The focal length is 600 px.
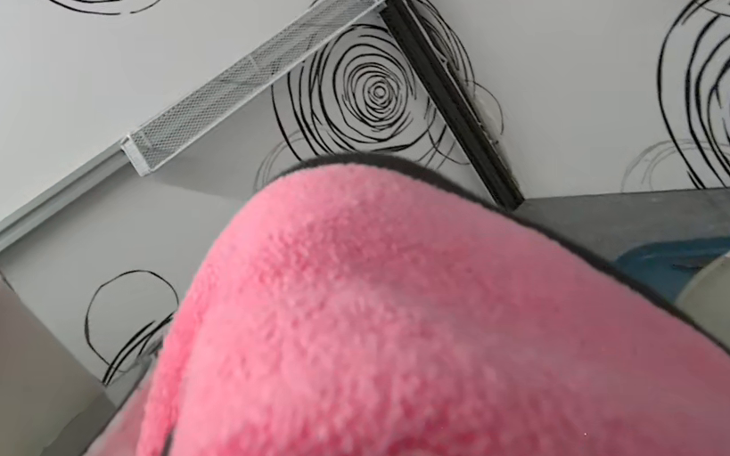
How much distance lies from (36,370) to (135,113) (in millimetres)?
651

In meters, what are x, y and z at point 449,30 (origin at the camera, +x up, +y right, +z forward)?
(0.287, 0.126, 0.936)

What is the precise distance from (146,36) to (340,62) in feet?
0.98

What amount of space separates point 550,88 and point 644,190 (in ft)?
0.53

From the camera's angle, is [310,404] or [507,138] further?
[507,138]

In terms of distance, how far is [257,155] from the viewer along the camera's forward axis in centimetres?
84.1

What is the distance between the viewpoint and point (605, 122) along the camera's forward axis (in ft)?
2.76

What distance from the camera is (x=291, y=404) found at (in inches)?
2.53

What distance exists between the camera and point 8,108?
2.205 ft

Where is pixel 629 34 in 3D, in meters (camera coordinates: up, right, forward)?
(0.215, 0.297, 0.747)

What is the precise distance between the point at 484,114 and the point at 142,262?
0.57 meters

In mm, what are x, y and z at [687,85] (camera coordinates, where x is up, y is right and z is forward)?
(155, 345, 737)

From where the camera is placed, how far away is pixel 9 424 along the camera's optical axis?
0.16 m

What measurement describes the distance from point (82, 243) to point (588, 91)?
675 mm

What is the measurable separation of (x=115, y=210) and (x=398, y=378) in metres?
0.75

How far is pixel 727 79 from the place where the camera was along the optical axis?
0.70 metres

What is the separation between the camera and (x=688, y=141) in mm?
776

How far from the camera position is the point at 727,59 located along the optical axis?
2.269 feet

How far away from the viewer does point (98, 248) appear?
2.403 ft
